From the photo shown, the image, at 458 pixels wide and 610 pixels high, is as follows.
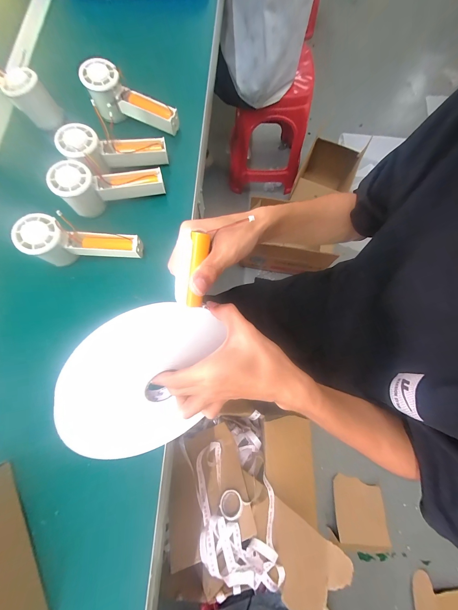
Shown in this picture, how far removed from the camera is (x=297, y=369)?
0.215 meters

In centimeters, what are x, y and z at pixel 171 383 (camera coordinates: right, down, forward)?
(-5.6, 7.6, 21.5)

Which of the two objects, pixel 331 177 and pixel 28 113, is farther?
pixel 331 177

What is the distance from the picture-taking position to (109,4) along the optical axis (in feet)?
1.499

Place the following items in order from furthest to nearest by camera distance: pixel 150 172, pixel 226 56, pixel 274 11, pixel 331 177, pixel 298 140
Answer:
pixel 331 177 → pixel 298 140 → pixel 226 56 → pixel 274 11 → pixel 150 172

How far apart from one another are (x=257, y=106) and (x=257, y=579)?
1.317 m

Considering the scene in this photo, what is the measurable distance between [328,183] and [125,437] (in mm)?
1289

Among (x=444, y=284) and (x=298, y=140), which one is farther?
(x=298, y=140)

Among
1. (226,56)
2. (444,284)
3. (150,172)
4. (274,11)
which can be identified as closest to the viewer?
(444,284)

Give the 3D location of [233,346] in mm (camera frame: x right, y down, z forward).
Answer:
(5, 40, 212)

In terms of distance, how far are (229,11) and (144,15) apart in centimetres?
25.7

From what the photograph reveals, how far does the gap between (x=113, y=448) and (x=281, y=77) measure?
3.347 ft

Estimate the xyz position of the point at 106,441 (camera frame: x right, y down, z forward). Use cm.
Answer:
(-12.4, 13.9, 22.7)

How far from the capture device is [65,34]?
1.491 feet

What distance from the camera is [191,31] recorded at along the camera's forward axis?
1.804 feet

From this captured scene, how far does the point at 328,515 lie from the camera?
0.905 metres

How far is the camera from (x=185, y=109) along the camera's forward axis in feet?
2.612

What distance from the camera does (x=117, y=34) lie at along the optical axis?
50.8 cm

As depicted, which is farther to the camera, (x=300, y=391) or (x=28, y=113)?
(x=28, y=113)

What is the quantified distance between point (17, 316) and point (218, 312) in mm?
319

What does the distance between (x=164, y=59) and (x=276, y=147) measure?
2.830 ft

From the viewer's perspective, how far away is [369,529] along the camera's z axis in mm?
884

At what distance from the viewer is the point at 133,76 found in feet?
2.035
